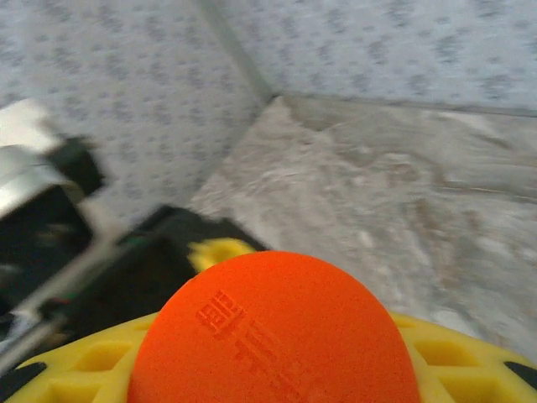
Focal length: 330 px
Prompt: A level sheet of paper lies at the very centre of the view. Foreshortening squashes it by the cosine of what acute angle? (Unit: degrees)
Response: Roughly 49°.

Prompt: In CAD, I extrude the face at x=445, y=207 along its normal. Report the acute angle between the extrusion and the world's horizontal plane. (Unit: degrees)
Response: Roughly 90°.

